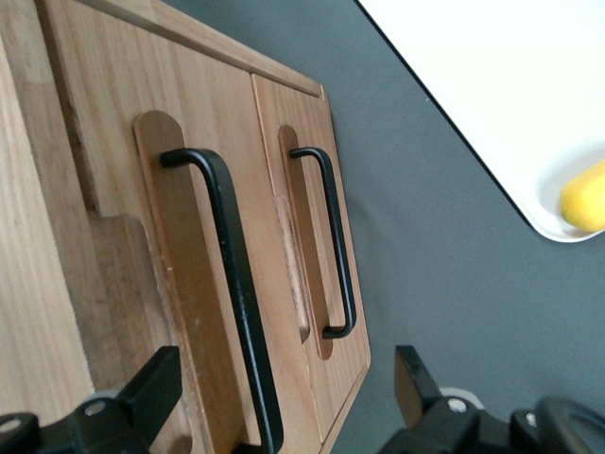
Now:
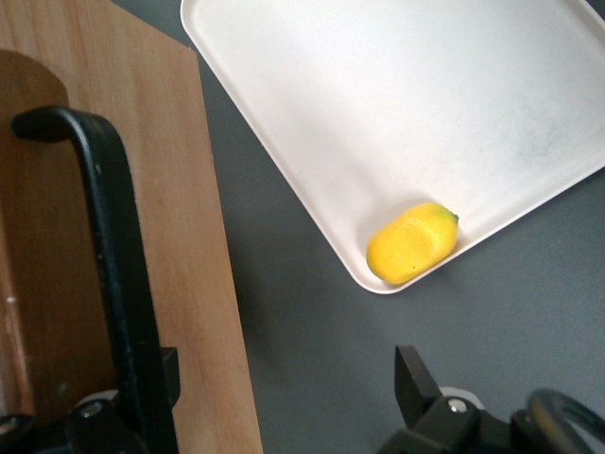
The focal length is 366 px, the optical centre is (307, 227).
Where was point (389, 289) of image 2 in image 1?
[573, 238]
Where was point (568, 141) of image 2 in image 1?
out of view
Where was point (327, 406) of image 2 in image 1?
[489, 351]
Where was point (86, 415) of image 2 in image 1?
on the gripper
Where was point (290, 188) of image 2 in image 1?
[460, 142]
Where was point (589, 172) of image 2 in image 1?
out of view
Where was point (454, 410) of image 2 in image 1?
on the gripper
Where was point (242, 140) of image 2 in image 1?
[404, 95]
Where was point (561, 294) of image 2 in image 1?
out of view
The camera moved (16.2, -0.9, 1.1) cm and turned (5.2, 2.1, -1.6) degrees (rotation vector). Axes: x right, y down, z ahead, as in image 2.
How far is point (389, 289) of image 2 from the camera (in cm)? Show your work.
Match in image 1: (573, 238)
Lens distortion: small
Without the rotation = (573, 238) rotated by (-5.2, -2.1, 1.6) degrees = (554, 278)
Disparity in x = 554 - 389 = 165 px
Pixels from centre = 554 - 307 = 247 px
Depth = (focal length × move right - pixels from centre × move ahead) / disparity = (366 × 16.2 - 247 × 1.1) / 165 = (5929.2 - 271.7) / 165 = 5657.5 / 165 = 34.3 cm
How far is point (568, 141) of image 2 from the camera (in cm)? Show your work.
Match in image 1: out of view, so can't triangulate
Depth ≈ 28.1 cm
